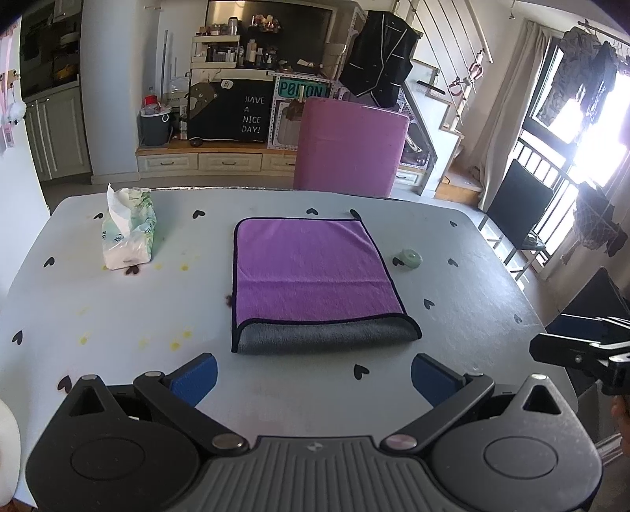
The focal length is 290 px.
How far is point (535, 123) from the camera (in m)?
1.929
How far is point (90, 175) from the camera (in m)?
1.829
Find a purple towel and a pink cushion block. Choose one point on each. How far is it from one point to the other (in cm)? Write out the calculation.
Purple towel: pixel (314, 285), depth ≈ 51.9 cm
Pink cushion block: pixel (351, 144), depth ≈ 186.4 cm
Offset in the image plane ≈ 102.0 cm
Depth offset = 186.4 − 51.9 = 134.5 cm
Distance = √(offset in the image plane² + depth offset²) = √(102.0² + 134.5²) = 168.8 cm
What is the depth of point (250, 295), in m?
0.477
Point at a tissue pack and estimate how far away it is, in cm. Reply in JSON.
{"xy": [130, 221], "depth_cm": 44.8}
